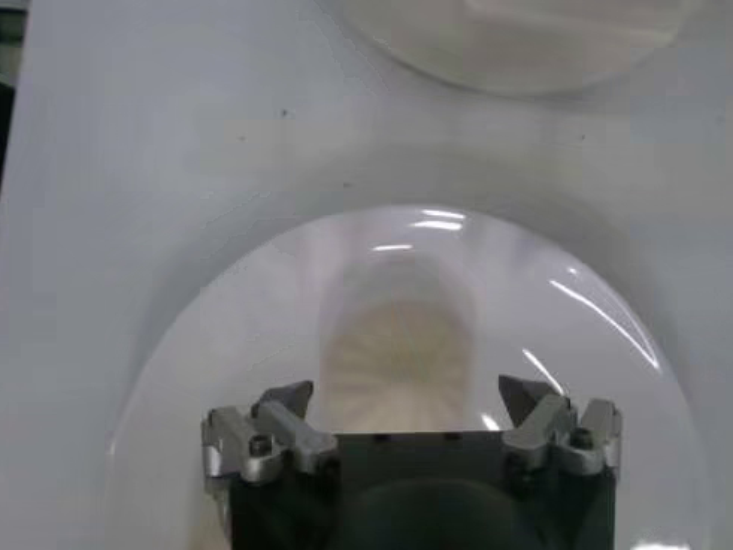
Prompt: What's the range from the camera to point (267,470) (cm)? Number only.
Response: 14.1

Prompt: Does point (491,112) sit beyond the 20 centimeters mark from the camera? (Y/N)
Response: Y

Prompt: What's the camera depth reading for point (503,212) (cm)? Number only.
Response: 30.2

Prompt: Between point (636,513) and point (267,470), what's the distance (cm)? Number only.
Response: 23.6

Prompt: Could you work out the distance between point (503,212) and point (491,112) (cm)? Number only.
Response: 6.6

